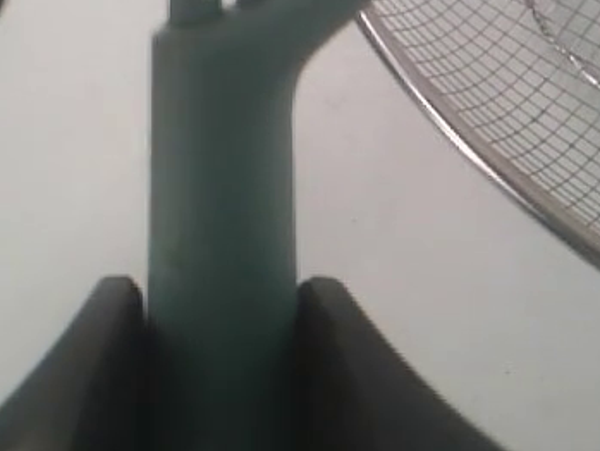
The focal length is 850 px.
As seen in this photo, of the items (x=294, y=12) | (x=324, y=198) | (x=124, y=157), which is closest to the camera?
(x=294, y=12)

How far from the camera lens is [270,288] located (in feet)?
0.344

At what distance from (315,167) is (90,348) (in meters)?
0.217

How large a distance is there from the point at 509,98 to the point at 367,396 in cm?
21.7

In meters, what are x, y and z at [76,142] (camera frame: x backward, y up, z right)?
(-0.347, 0.034, -0.093)

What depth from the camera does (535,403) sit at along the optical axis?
277 millimetres

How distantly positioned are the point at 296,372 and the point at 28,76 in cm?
29.0

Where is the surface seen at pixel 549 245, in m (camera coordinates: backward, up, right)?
(-0.280, -0.005, 0.078)

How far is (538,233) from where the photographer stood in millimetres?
282

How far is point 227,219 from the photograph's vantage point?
0.101 meters

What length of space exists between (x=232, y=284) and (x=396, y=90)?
211 mm

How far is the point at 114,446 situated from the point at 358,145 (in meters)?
0.219

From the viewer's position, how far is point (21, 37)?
365 mm

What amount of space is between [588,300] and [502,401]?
0.041m

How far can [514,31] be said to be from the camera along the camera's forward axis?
289 millimetres

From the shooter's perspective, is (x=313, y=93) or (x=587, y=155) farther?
(x=313, y=93)

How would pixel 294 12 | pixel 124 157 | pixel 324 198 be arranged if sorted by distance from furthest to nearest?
1. pixel 124 157
2. pixel 324 198
3. pixel 294 12

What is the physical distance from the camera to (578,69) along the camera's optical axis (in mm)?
282

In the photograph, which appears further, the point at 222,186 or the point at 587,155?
the point at 587,155

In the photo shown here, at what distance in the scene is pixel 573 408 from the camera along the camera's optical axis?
10.78 inches

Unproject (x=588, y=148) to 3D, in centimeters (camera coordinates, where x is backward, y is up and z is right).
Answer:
(-27.8, 2.5, 9.0)

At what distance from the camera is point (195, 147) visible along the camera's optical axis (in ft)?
0.328

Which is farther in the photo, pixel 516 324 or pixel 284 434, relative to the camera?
pixel 516 324
